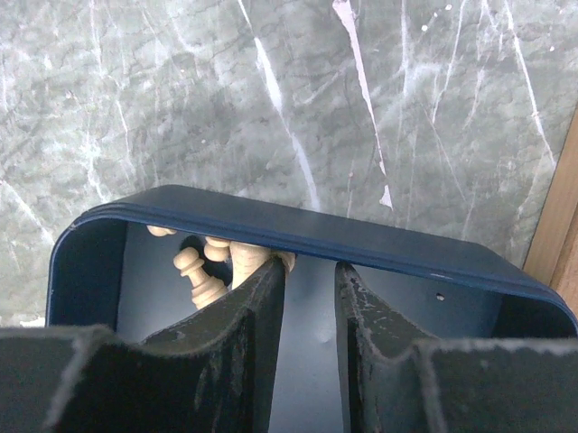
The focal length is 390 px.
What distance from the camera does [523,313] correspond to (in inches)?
6.34

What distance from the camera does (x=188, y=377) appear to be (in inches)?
1.96

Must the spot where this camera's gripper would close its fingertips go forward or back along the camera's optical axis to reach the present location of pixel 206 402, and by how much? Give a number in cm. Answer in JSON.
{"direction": "back", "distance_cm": 9.2}

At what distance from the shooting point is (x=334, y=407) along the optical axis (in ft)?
0.66

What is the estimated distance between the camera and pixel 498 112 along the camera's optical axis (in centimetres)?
16.9

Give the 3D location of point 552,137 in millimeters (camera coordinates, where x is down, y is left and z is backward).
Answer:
(-37, -123, -170)

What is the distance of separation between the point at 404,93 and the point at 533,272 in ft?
0.34

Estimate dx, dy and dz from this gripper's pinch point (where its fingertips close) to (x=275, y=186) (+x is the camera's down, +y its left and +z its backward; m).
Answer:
(-0.032, 0.014, -0.032)

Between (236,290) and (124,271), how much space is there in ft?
0.34

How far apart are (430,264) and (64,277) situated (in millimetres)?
121

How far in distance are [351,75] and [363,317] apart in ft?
0.39

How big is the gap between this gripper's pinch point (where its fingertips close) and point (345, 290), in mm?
43

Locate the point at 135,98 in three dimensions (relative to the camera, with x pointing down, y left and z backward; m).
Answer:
(-0.051, 0.067, -0.177)

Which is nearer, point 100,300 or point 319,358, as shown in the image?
point 100,300

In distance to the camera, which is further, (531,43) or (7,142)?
(7,142)

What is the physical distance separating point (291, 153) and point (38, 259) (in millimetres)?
129

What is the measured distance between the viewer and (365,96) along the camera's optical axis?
0.562ft

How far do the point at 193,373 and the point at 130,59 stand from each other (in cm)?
16.0

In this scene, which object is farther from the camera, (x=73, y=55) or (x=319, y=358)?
(x=319, y=358)

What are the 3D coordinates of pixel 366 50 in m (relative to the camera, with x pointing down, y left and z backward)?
(-0.072, -0.034, -0.167)

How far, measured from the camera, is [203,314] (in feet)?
0.30

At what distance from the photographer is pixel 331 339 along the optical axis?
193mm

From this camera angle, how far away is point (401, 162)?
0.18 meters

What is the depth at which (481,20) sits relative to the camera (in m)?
0.16

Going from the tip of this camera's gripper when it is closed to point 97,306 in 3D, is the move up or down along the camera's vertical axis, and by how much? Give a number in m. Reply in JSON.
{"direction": "down", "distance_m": 0.019}
